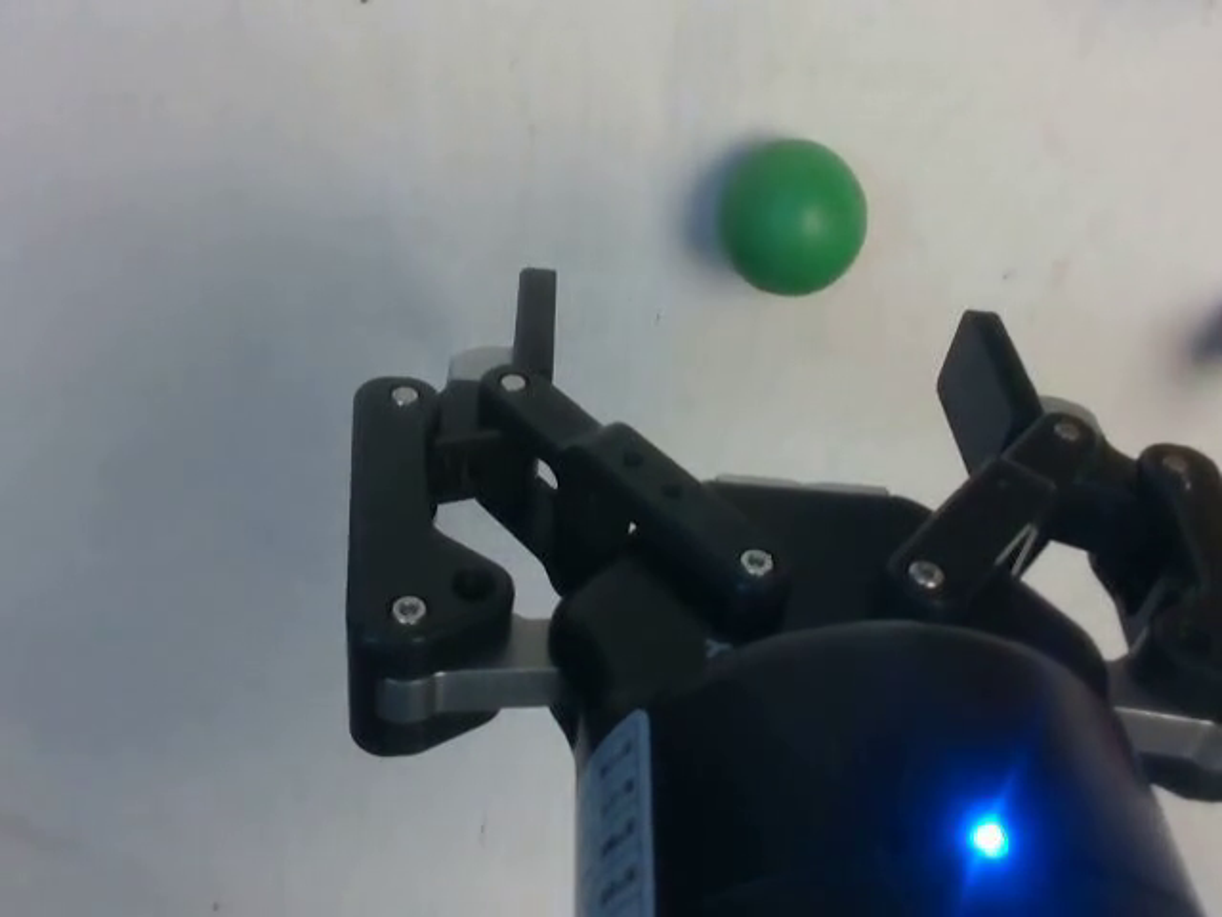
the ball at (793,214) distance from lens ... 32.2 centimetres.
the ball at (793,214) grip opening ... 4.1 centimetres.
